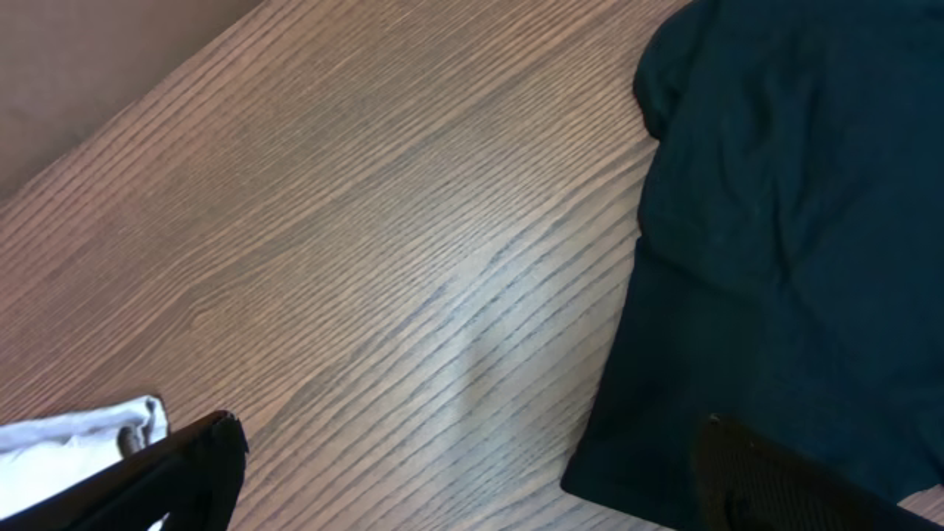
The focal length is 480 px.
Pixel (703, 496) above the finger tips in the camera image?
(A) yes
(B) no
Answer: B
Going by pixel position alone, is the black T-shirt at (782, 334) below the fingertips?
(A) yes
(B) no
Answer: B
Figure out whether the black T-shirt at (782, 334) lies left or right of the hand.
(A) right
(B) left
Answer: A
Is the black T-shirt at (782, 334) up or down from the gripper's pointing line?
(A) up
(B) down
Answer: B
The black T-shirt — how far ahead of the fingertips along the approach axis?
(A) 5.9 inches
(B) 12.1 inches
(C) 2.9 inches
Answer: A
